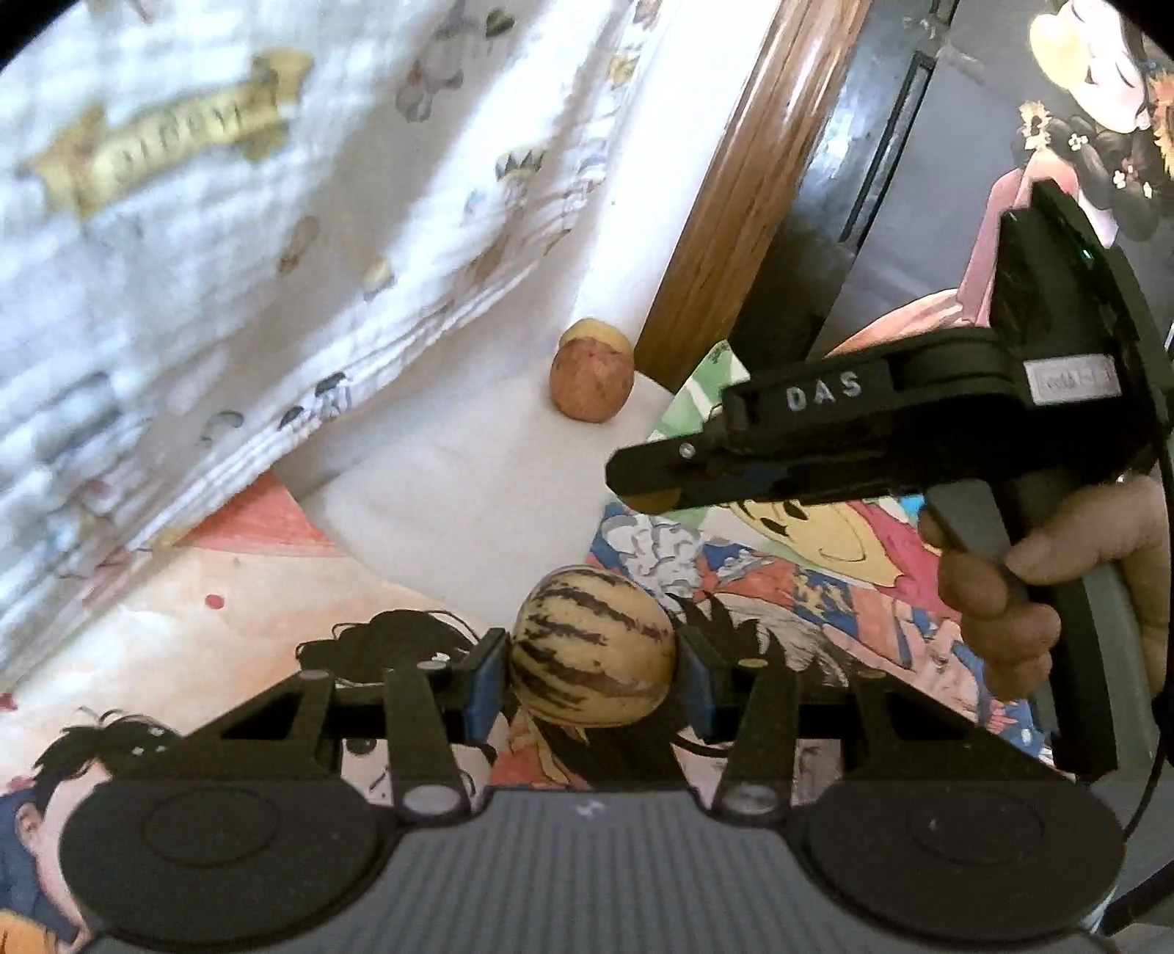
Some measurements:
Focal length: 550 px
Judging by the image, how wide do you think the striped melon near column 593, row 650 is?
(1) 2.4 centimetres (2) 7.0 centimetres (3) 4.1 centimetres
(3)
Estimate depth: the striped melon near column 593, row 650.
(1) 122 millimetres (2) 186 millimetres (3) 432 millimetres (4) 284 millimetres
(1)
